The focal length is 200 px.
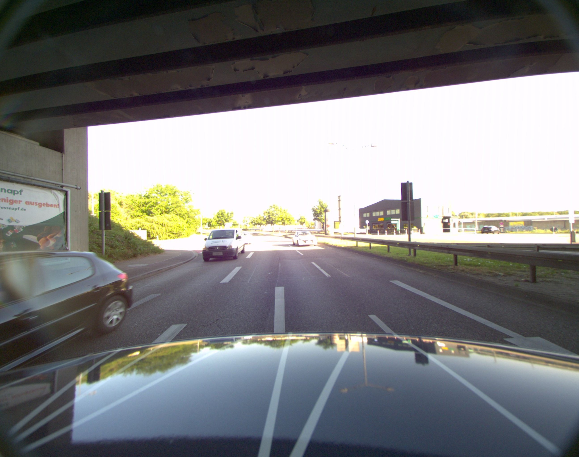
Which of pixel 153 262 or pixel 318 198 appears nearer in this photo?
pixel 153 262

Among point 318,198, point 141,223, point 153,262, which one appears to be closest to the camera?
point 153,262

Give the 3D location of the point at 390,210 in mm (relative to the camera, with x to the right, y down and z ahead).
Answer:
(23622, -4685, 47940)

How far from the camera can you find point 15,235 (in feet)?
20.2

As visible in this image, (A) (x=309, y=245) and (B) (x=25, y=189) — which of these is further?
(A) (x=309, y=245)

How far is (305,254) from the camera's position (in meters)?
13.6

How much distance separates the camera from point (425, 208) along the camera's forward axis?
135 feet

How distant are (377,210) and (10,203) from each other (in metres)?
54.8

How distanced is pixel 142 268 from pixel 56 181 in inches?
171

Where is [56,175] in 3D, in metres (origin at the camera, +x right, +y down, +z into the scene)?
(-8.50, -2.01, 7.38)

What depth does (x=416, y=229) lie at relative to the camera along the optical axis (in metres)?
41.9

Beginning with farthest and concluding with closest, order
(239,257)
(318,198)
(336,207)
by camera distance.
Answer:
1. (318,198)
2. (336,207)
3. (239,257)

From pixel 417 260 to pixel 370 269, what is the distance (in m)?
2.38

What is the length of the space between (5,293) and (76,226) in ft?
24.9

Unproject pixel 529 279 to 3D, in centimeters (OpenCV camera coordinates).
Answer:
(644, 130, 549)

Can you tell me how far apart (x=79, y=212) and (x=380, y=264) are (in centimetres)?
1262

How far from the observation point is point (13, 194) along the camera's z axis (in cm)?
614

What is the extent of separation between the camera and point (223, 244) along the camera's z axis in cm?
1149

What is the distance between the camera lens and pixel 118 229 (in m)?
14.9

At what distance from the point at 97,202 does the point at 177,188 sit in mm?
53862

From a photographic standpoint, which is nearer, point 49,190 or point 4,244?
point 4,244

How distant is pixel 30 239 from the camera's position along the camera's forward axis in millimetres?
6511

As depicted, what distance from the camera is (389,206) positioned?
48.3 m
